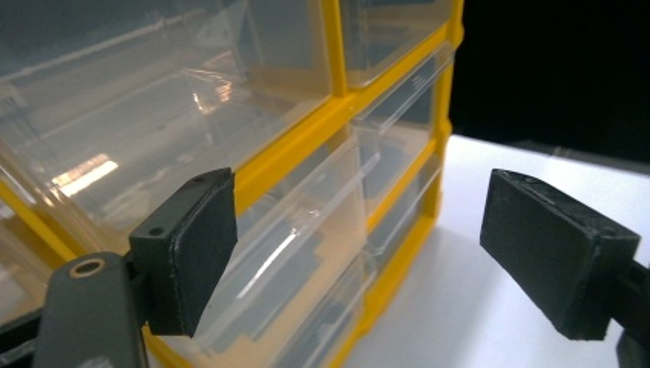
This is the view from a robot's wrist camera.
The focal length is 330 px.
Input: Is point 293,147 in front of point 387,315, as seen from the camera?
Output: Yep
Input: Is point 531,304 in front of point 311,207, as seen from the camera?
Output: Nope
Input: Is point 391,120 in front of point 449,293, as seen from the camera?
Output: Yep
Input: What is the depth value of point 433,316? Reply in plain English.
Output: Point 433,316 is at a depth of 11.4 in.
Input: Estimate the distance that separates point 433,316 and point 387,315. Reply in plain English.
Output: The distance separating point 433,316 and point 387,315 is roughly 1.6 in.
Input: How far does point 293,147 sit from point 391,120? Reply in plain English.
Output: Measured in 3D, the distance from point 391,120 to point 293,147 is 2.8 in.
